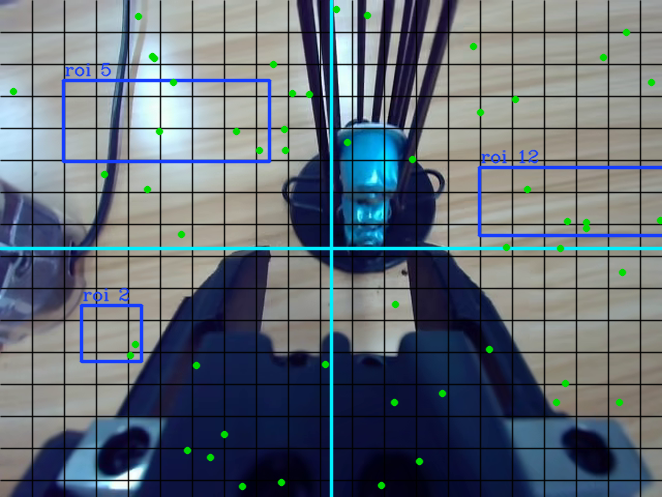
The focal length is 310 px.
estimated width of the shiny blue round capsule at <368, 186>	2.5 cm
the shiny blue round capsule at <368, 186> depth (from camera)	13.4 cm
